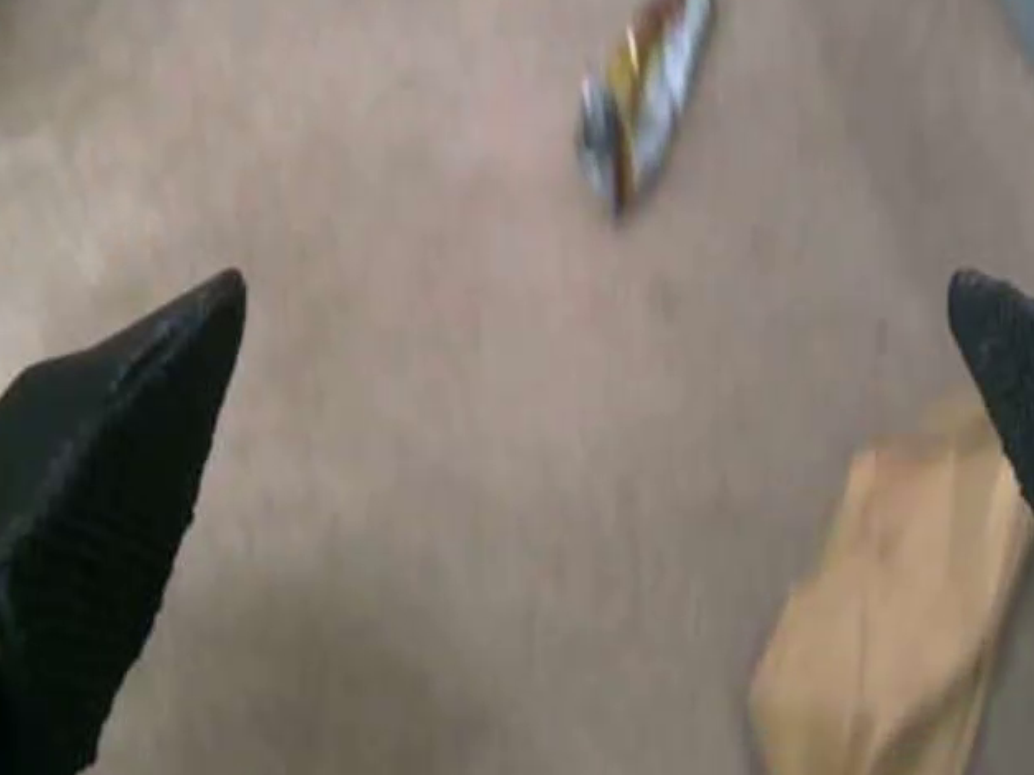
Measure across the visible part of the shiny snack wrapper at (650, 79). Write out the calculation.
True span ≈ 6.3 cm
Endpoints: (609, 63), (690, 95)
Span in pixels = √((690 − 609)² + (95 − 63)²) = 87 px
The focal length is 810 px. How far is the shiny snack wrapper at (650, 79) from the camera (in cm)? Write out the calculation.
Depth = focal length × true span / span in pixels = 810 × 6.3 / 87 = 58.7 cm
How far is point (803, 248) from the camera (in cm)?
48.3
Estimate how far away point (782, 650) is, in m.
0.363
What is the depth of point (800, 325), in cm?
46.0
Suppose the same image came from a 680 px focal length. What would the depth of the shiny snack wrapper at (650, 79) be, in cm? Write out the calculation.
Depth = focal length × true span / span in pixels = 680 × 6.3 / 87 = 49.2 cm
